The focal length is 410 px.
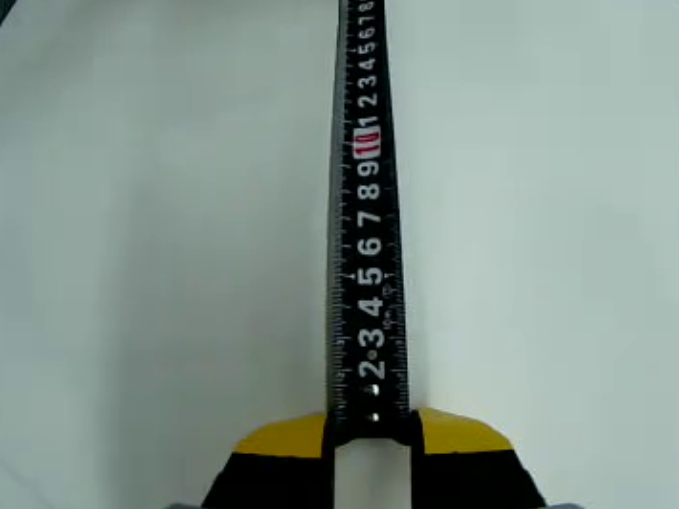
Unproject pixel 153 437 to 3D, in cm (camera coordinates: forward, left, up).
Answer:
(13.3, 7.2, -7.1)

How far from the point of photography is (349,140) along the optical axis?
150 millimetres

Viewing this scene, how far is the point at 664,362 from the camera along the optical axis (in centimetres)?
12.5

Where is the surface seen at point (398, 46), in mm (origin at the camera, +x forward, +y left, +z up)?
(170, -26, 96)

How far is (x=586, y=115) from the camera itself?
0.510 feet

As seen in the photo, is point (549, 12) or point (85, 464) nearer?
point (85, 464)

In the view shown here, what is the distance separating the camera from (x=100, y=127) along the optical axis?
0.171 m

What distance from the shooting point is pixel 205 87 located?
17.1 centimetres

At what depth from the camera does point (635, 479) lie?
0.114m

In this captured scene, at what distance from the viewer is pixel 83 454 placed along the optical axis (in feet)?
0.434

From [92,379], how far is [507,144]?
199mm

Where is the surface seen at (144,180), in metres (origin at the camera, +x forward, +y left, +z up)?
(0.160, 0.086, 0.030)

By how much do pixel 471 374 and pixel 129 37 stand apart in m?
0.242

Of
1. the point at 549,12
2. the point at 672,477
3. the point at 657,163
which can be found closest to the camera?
the point at 672,477

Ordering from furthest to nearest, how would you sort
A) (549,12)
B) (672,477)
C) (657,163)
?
(549,12) > (657,163) > (672,477)

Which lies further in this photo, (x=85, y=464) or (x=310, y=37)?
(x=310, y=37)

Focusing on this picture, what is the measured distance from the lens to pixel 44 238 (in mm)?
158

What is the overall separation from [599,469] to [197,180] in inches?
7.85

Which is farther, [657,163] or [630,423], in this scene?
[657,163]

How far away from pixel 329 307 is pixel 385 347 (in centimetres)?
2.5

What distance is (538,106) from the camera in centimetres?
15.8

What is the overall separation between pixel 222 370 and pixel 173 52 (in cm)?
15.7

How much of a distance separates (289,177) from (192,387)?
0.291ft
